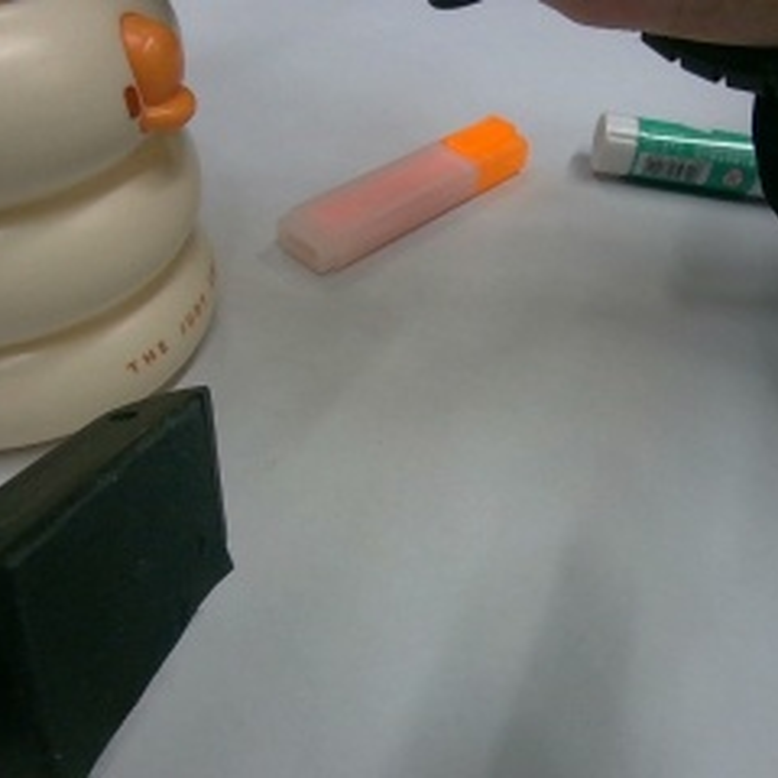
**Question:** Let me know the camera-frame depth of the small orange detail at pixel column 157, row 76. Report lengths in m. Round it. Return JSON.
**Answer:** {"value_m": 0.14}

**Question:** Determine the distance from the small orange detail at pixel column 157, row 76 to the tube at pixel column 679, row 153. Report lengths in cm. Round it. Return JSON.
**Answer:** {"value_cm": 22}

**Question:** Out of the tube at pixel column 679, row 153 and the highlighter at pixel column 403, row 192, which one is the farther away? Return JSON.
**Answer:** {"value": "tube"}

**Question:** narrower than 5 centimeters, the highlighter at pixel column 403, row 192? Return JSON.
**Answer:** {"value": true}

